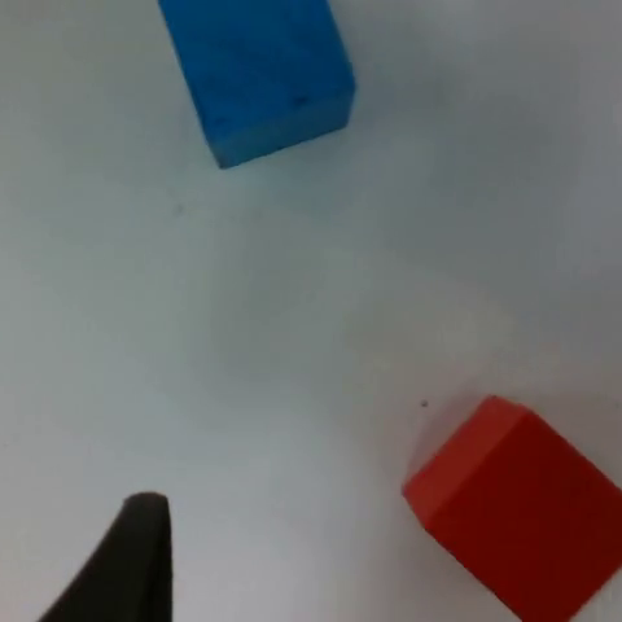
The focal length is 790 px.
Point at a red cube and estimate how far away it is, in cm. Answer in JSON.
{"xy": [518, 512], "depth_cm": 23.0}
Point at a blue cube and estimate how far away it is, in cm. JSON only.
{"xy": [259, 71], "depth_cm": 24.5}
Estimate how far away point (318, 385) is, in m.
0.286
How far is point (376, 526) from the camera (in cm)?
28.3
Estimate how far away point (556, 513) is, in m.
0.229
